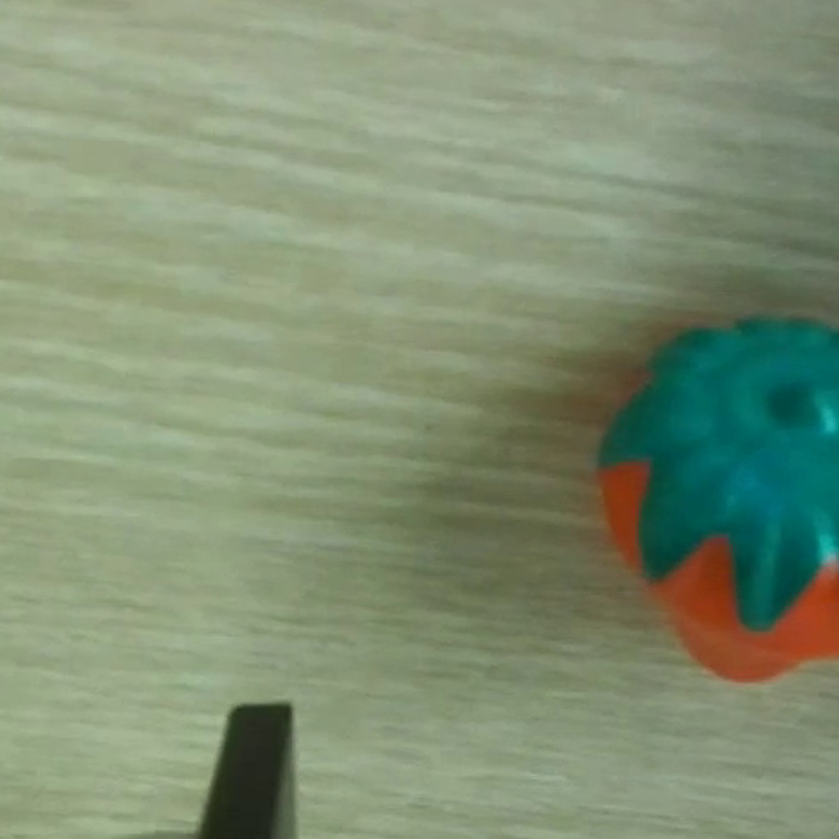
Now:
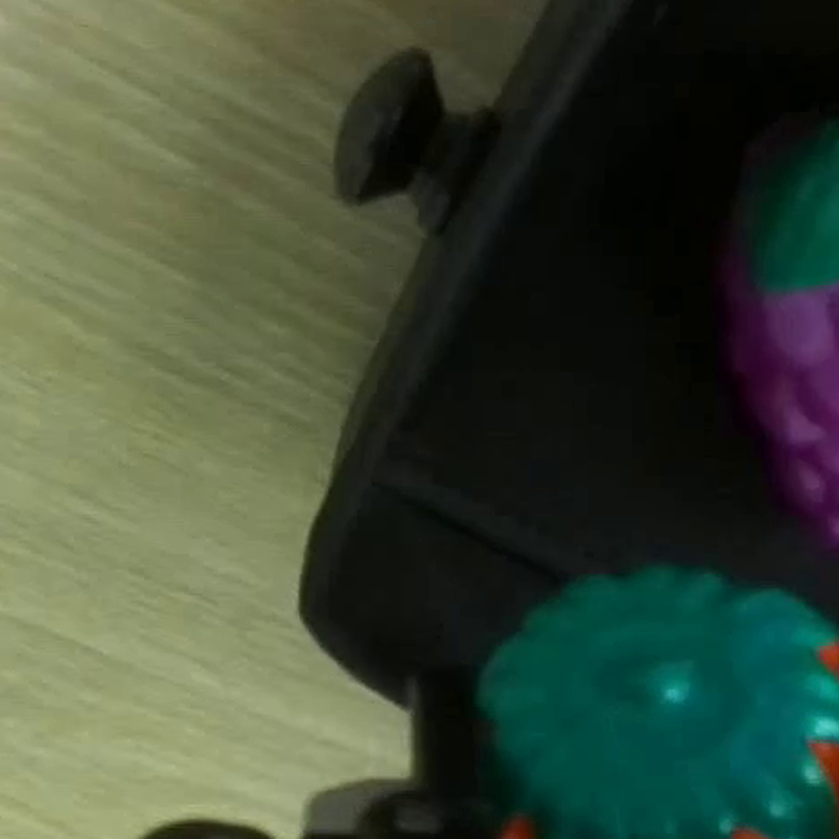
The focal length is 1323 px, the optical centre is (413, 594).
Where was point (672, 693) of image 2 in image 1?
moved
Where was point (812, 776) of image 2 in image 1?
moved
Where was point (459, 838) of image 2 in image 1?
on the gripper
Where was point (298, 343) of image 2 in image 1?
out of view
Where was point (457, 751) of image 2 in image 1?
on the gripper
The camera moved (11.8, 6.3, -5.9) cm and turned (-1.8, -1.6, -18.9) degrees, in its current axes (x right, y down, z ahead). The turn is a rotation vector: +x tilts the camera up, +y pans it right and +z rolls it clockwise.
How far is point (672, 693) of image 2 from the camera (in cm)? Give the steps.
Same point in image 1: it moved, so can't triangulate
Estimated depth ≈ 14.4 cm
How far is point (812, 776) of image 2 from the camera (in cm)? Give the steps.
Same point in image 1: it moved, so can't triangulate
Estimated depth ≈ 14.0 cm
